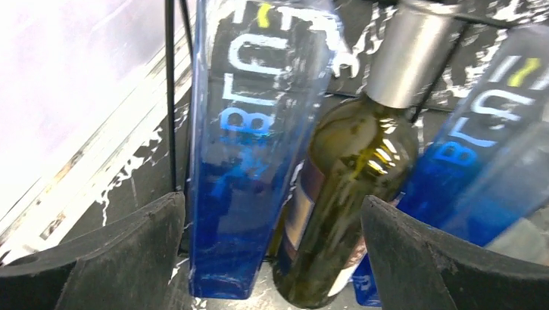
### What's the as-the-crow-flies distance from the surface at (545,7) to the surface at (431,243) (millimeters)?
517

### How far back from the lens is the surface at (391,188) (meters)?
0.210

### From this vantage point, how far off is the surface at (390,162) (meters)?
0.203

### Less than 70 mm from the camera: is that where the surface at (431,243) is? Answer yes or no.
No.

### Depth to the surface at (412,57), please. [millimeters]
173

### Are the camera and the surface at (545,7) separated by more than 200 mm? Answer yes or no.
Yes.

